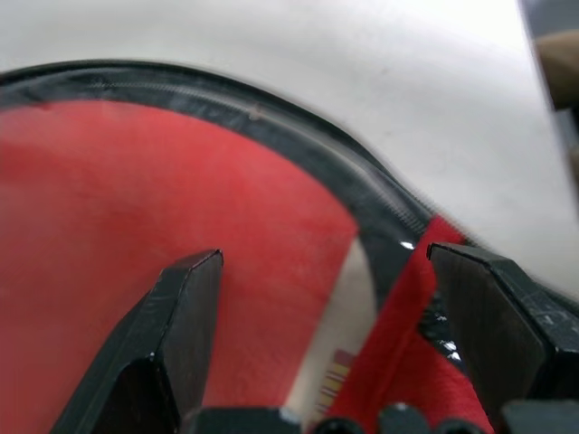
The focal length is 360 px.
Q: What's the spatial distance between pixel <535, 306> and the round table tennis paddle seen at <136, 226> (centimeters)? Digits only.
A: 10.7
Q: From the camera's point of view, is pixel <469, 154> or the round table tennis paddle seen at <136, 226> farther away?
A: pixel <469, 154>
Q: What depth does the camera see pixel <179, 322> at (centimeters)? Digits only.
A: 6.9
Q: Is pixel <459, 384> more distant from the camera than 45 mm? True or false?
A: true
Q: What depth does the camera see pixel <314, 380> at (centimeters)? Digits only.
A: 10.3
